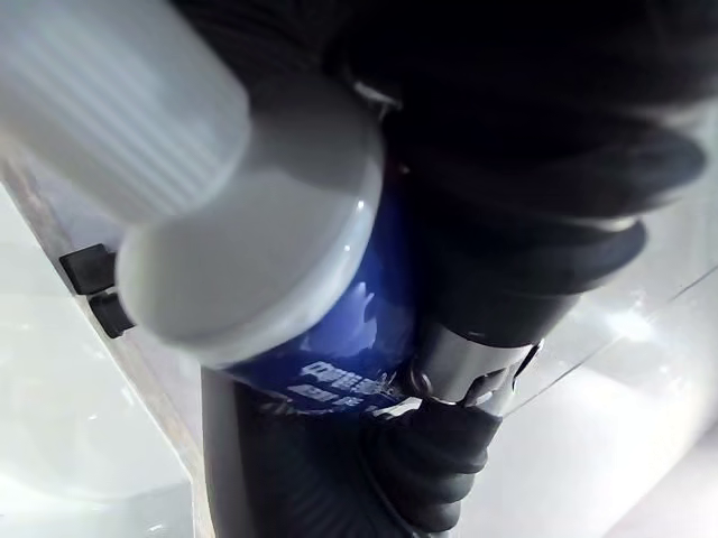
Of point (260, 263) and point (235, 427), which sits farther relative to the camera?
point (235, 427)

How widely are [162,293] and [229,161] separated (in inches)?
1.04

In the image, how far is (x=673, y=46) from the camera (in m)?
0.042

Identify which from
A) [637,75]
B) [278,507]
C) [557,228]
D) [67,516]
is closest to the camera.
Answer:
[637,75]

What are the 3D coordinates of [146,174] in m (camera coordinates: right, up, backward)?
(-0.035, 0.016, -0.053)

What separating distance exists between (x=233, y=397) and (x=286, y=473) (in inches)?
0.93

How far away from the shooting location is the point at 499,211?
0.061m

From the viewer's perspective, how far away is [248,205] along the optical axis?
60 millimetres

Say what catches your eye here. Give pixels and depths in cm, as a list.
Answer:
- tube (325, 332): 7.3 cm

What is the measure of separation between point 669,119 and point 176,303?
0.086 meters

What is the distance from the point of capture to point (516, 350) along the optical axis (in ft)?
0.273

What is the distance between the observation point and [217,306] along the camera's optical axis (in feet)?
0.201

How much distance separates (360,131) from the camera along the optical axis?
6.0cm

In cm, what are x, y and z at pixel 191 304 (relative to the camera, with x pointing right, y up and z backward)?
(-3.2, -0.5, -6.1)

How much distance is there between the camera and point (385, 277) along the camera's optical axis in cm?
7.2

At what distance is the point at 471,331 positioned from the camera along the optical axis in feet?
0.264

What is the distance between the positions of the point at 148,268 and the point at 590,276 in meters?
0.090

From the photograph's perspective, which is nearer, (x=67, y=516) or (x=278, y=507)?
(x=278, y=507)
